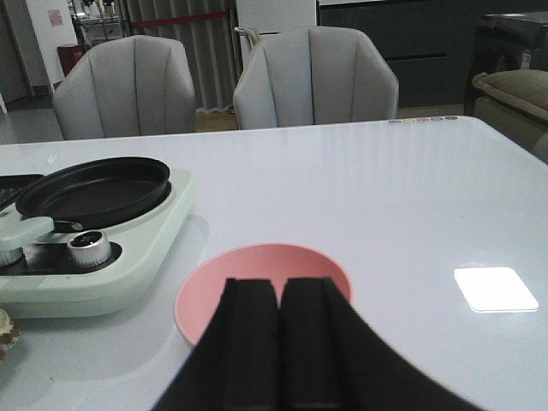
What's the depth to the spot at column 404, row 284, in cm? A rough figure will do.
The estimated depth of the spot at column 404, row 284 from the camera is 41 centimetres.
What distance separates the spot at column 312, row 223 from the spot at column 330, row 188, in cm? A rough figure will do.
The Euclidean distance from the spot at column 312, row 223 to the spot at column 330, row 188 measures 11 centimetres.
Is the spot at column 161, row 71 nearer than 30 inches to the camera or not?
no
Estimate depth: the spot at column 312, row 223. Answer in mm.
The spot at column 312, row 223 has a depth from the camera of 529 millimetres.
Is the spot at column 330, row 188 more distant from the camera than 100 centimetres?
no
